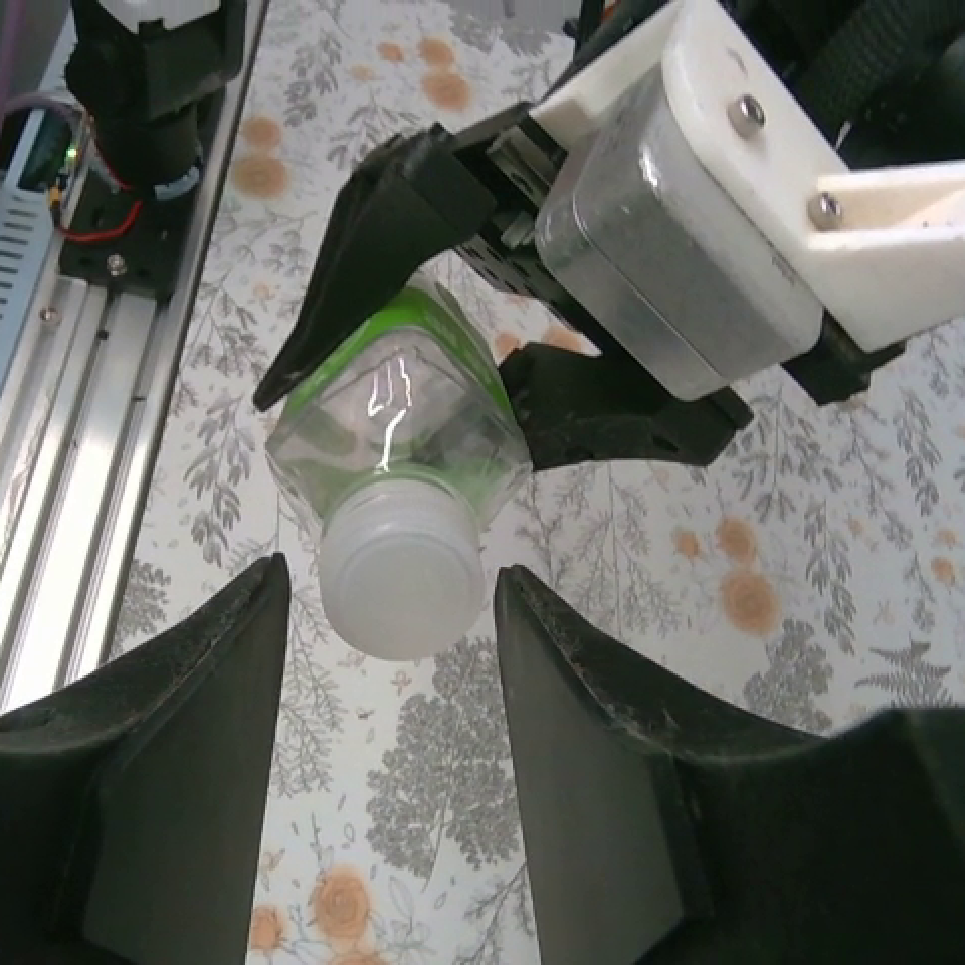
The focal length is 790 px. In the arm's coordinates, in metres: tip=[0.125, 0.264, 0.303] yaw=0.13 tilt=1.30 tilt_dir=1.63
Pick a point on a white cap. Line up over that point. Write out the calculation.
White cap: pixel (401, 575)
Going straight down, the gripper lands at: (390, 581)
Gap right in the image ≈ 0.002 m
Gap up in the image ≈ 0.001 m
Image right, in the arm's axes = (cos(yaw), sin(yaw)) = (cos(0.13), sin(0.13)) = (0.992, 0.130)
Image up, in the arm's axes = (-sin(yaw), cos(yaw)) = (-0.130, 0.992)
Move = gap right × image right + gap up × image up = 0.002 × (0.992, 0.130) + 0.001 × (-0.130, 0.992) = (0.002, 0.001) m
New position = tip + move = (0.125, 0.264) + (0.002, 0.001) = (0.127, 0.265) m
Distance to move = √(0.002² + 0.001²) = 0.002 m
Lined up before the move (within 0.02 m)? 0.002 < 0.02, so yes
